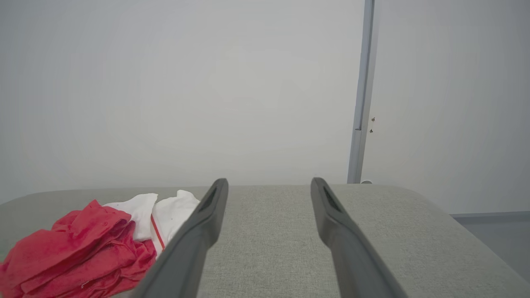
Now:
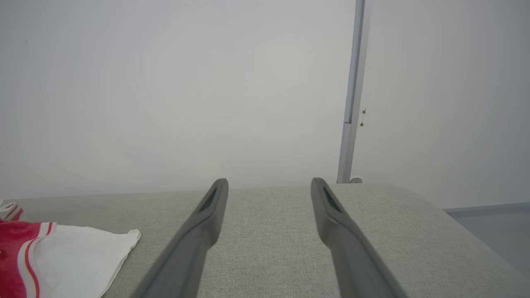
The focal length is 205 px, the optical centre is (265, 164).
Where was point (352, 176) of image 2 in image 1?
[362, 179]
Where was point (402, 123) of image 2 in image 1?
[410, 130]
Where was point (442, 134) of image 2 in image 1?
[451, 141]
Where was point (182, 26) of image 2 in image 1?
[213, 48]
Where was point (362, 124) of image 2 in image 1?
[371, 131]
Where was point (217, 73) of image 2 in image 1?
[241, 86]
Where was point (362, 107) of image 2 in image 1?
[371, 115]
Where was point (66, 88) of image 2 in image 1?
[116, 98]
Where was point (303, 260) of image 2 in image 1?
[310, 237]
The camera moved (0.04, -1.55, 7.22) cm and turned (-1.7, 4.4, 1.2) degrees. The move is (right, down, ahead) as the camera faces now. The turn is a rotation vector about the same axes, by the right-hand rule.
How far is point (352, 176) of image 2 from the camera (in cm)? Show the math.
Same point in image 1: (362, 179)
Lens distortion: small
Corrected for the turn = (362, 179) rotated by (1.7, -4.4, -1.2) degrees = (343, 171)
Shift in x = 343 - 352 = -9 px, too small to triangulate
Depth ≈ 70.5 cm
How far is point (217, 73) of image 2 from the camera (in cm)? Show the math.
Same point in image 1: (241, 86)
Lens distortion: small
Corrected for the turn = (241, 86) rotated by (1.7, -4.4, -1.2) degrees = (223, 79)
Shift in x = 223 - 217 = 6 px, too small to triangulate
Depth ≈ 50.1 cm
